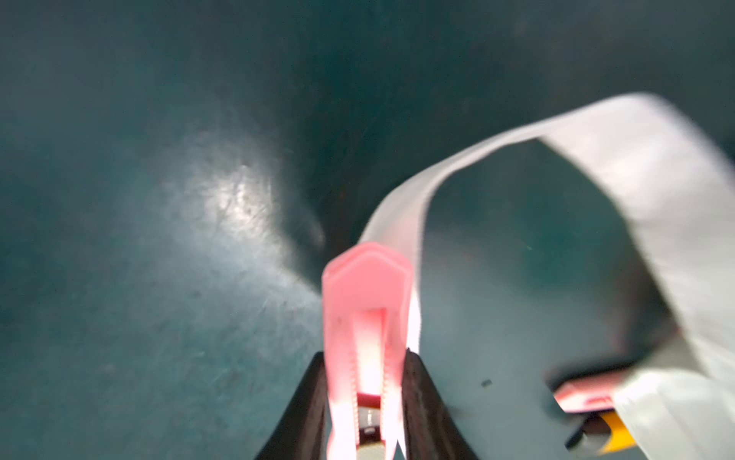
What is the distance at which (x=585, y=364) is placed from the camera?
16.0 centimetres

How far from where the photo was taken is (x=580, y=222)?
0.11 metres

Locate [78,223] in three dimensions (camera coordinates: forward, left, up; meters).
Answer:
(0.084, 0.094, 0.000)

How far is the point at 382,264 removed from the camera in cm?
7.5

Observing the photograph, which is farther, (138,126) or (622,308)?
(622,308)

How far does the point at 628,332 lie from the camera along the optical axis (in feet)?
0.49

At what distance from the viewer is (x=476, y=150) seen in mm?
90

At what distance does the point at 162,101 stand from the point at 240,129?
2.1cm

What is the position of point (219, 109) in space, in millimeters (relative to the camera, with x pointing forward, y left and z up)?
(74, 42, 31)

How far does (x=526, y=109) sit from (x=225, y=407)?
0.18 meters

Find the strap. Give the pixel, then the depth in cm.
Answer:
(596, 159), 9.7 cm

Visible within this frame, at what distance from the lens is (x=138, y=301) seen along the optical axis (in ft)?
0.33

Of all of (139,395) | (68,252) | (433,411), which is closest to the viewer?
(433,411)

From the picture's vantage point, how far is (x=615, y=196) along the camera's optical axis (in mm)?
106

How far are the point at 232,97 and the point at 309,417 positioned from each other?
0.08 meters

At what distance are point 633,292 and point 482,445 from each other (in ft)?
0.47

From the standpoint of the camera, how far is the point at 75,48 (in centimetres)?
6.5

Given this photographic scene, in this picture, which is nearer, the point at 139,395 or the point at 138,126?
the point at 138,126
